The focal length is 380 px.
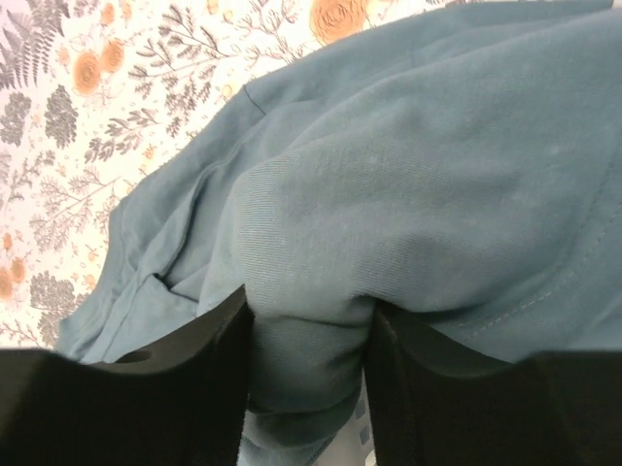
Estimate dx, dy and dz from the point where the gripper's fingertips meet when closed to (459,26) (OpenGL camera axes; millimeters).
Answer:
(76, 126, -42)

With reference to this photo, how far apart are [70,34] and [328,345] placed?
42.1cm

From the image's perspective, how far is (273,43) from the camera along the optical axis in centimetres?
26.2

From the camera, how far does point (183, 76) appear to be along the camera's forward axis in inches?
11.95

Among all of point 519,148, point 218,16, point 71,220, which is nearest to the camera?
point 519,148

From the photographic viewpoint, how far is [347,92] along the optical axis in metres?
0.223

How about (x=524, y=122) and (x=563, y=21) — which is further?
(x=563, y=21)

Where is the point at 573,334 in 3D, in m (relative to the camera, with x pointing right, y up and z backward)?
(0.097, -0.036, -0.139)

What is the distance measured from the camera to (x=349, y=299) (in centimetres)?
10.6

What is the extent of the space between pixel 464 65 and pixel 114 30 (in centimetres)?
33.1

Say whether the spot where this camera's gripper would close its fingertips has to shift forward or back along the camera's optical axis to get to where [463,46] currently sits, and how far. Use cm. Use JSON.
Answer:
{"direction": "forward", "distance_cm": 3.4}

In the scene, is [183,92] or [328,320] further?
[183,92]

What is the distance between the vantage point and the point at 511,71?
13.4 cm

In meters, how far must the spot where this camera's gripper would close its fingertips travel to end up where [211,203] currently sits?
0.164

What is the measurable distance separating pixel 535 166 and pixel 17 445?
14.8 cm

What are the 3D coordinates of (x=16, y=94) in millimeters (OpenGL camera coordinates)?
(-331, 160, -422)

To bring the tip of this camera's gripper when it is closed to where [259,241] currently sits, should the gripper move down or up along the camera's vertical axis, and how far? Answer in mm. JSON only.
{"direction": "up", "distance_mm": 18}

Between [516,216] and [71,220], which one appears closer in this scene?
[516,216]

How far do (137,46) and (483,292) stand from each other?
34.4 centimetres

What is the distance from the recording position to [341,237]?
0.357 feet

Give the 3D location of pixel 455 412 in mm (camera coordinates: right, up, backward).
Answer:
(20, -24, -53)

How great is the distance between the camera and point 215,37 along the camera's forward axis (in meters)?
0.286

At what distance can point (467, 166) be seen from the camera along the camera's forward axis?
12.2 centimetres

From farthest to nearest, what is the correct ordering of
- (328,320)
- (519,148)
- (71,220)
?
1. (71,220)
2. (519,148)
3. (328,320)

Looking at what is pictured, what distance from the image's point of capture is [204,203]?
29.2 cm

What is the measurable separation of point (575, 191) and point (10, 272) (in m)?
0.561
